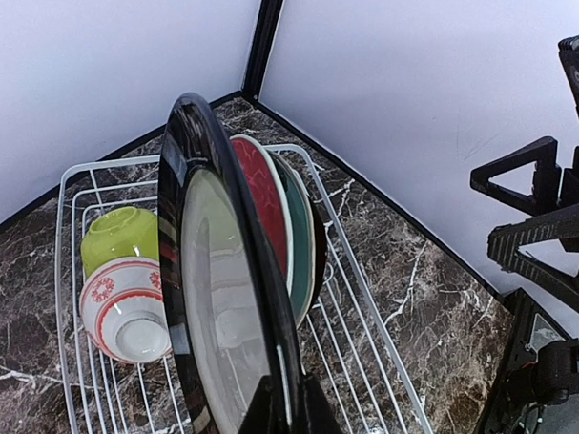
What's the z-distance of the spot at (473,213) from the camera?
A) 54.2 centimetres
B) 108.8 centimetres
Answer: A
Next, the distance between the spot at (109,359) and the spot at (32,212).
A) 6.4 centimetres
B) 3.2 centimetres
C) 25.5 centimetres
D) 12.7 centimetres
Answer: C
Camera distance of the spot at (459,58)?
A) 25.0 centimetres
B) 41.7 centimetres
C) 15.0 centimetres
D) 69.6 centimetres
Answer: B
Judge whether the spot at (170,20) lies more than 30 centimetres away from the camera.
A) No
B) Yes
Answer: B
